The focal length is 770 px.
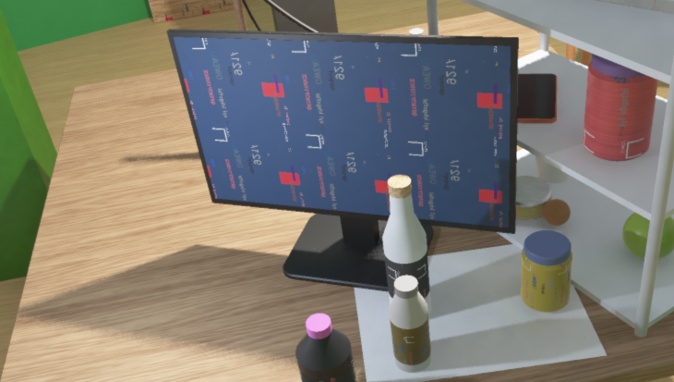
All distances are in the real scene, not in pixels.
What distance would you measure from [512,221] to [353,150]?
0.840 feet

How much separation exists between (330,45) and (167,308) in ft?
1.59

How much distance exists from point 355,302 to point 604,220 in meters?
0.43

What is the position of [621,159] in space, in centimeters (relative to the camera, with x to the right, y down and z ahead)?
(38.3, -4.2, 103.9)

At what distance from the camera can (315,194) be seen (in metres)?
1.22

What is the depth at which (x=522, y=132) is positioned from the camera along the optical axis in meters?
1.14

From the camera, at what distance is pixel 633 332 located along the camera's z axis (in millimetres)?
1057

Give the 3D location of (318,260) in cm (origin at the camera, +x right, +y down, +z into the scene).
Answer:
(-2.9, 11.2, 124.8)

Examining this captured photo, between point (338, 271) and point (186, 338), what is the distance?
0.25 meters

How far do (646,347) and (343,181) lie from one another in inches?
19.16

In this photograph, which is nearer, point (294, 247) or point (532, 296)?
point (532, 296)

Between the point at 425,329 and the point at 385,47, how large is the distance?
37.5cm

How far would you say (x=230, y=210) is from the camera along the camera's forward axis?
1.41m

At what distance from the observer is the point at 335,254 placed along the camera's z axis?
125.4 centimetres

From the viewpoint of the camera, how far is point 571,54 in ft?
8.26

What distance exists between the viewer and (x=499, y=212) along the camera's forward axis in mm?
1127

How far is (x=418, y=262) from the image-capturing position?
106.0 centimetres

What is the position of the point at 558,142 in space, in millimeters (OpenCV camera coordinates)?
(315, -68, 1102)

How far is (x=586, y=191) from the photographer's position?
1.31m
